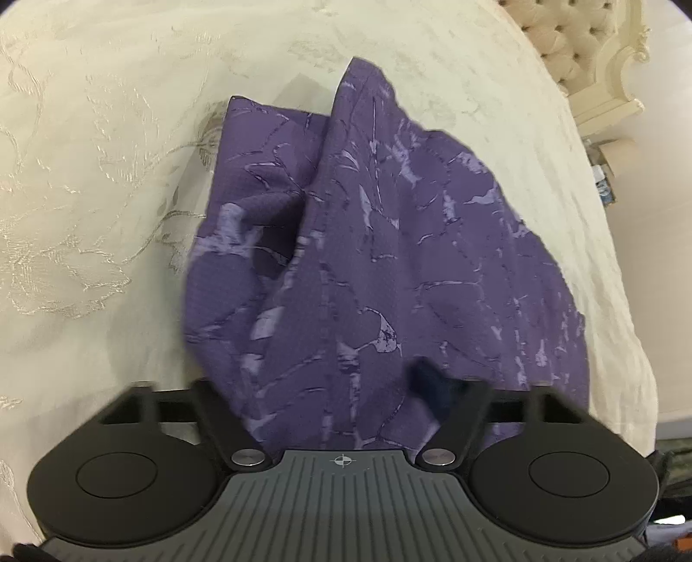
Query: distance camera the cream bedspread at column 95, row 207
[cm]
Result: 10.8 cm.
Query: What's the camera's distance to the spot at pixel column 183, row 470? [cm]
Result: 5.3 cm.
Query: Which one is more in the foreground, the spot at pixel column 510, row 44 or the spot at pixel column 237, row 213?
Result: The spot at pixel column 237, row 213.
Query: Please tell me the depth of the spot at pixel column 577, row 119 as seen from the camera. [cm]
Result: 114.1 cm.
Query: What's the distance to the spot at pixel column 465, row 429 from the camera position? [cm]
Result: 7.0 cm.
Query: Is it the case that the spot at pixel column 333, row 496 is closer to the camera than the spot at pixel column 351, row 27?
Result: Yes.
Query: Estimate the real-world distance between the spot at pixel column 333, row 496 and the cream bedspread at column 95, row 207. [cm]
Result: 14.6 cm.
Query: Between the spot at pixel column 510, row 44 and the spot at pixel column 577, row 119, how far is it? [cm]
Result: 75.7 cm.
